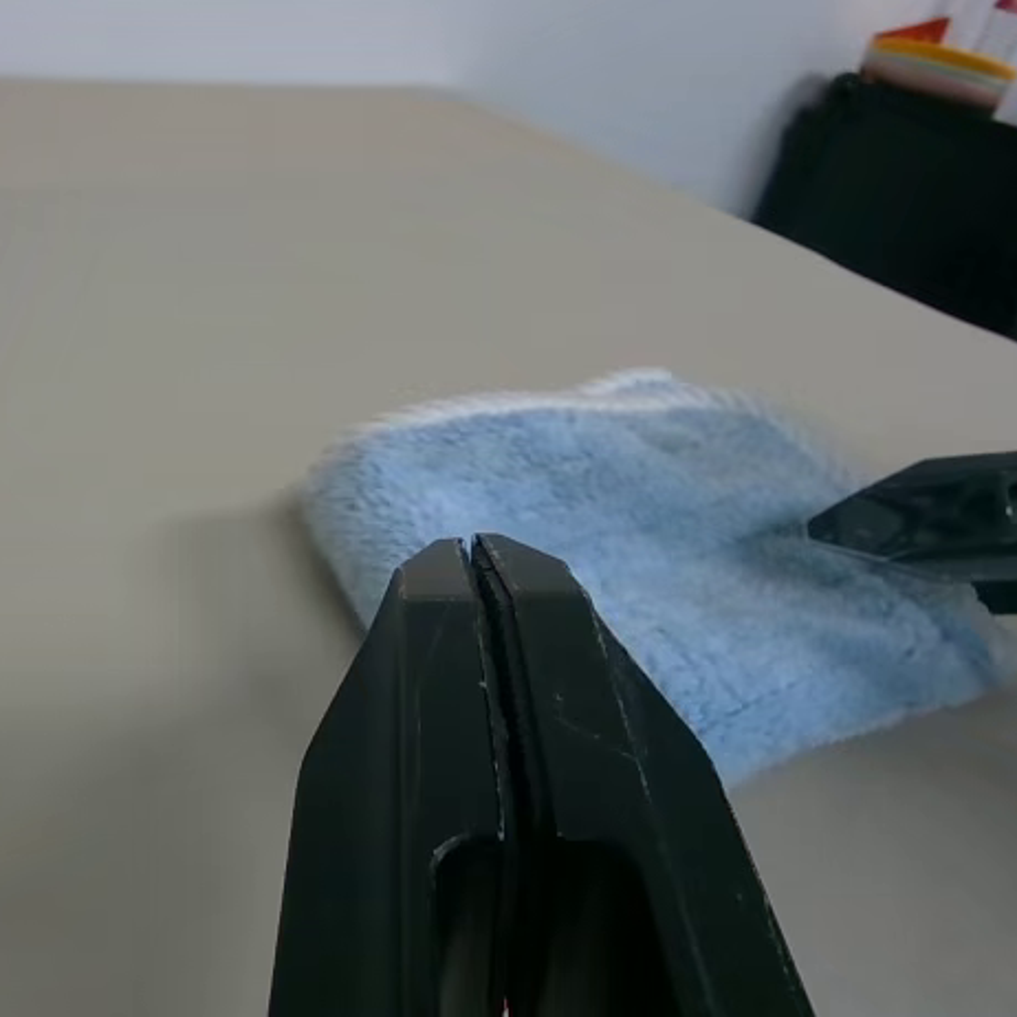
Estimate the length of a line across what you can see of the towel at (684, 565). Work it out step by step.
Actual span ≈ 16.7 cm
Endpoints: (369, 427), (978, 694)
Span in the image = √((978 - 369)² + (694 - 427)²) = 665 px
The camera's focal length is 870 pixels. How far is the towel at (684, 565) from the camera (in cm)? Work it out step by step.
Depth = focal length × actual span / span in the image = 870 × 16.7 / 665 = 21.8 cm
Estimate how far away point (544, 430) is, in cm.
22.9
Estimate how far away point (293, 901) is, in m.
0.057
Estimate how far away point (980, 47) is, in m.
1.015
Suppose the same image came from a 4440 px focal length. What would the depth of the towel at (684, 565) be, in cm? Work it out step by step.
Depth = focal length × actual span / span in the image = 4440 × 16.7 / 665 = 111.5 cm
